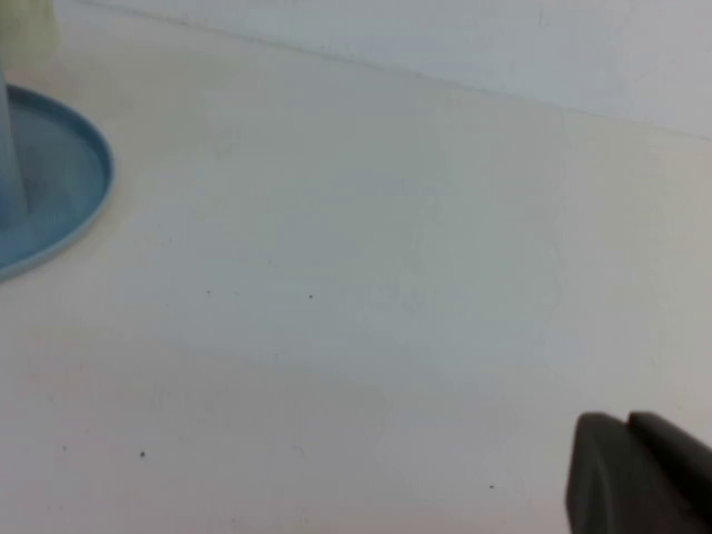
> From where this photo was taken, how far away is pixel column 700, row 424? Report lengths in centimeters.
32.4
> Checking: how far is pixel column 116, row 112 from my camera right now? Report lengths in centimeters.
43.3
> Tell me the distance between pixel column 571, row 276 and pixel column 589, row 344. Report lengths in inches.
2.0
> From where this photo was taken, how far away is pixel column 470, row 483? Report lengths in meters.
0.279
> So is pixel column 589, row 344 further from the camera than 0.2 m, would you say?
Yes
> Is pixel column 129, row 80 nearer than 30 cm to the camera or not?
No
